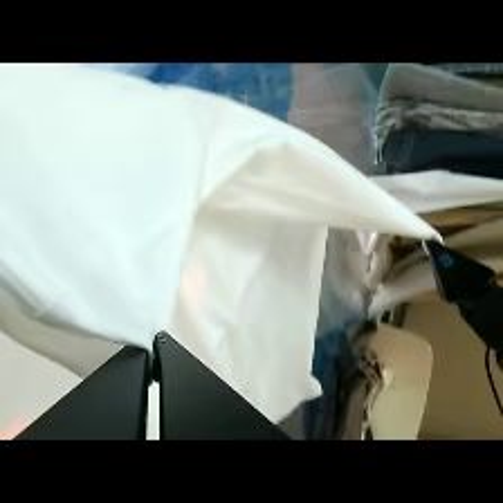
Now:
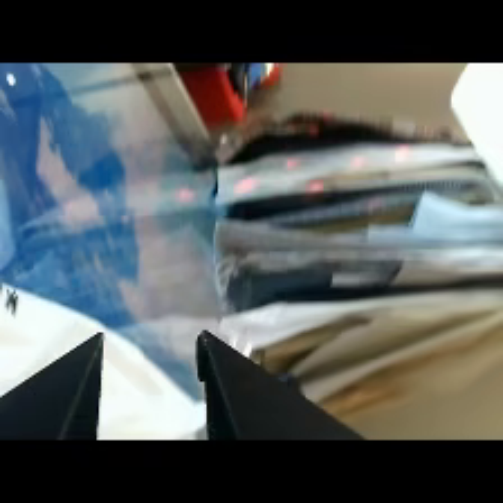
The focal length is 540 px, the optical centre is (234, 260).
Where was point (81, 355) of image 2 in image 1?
on the gripper
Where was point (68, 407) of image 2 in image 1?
on the gripper
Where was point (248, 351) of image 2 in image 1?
[396, 221]
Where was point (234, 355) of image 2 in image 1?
on the gripper
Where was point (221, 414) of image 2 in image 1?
on the gripper
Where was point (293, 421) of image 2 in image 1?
on the gripper
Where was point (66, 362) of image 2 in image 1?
on the gripper
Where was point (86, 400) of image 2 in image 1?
on the gripper
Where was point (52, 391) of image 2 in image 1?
on the gripper
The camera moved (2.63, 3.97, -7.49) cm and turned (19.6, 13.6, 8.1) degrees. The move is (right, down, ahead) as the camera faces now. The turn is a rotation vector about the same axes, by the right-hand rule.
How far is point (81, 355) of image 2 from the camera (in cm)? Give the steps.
Match in image 1: it moves with the camera, so can't triangulate
Depth ≈ 13.9 cm
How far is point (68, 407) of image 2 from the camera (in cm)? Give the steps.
Match in image 1: it moves with the camera, so can't triangulate
Depth ≈ 11.6 cm
